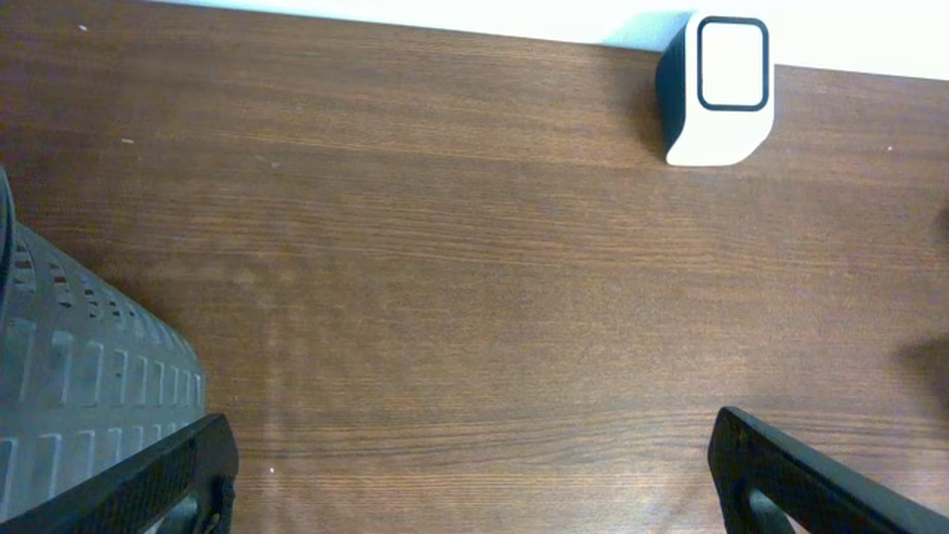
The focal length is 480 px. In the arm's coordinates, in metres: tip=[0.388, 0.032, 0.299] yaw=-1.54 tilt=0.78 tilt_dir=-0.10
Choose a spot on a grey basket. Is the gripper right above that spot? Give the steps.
Grey basket: at (100, 370)
Spot straight below the gripper: (424, 427)
Error right in the picture: about -0.143 m
Error up in the picture: about 0.023 m
Picture right, in the arm's axes = (cos(yaw), sin(yaw)) = (cos(-1.54), sin(-1.54)) = (0.031, -1.000)
Picture up, in the arm's axes = (-sin(yaw), cos(yaw)) = (1.000, 0.031)
Move = error right * picture right + error up * picture up = -0.143 * (0.031, -1.000) + 0.023 * (1.000, 0.031) = (0.019, 0.144) m
Target = tip + move = (0.388, 0.032) + (0.019, 0.144) = (0.407, 0.176) m
Length of the move = sqrt(0.019^2 + 0.144^2) = 0.145 m
Lined up (within 0.02 m)? 0.145 >= 0.02, so no
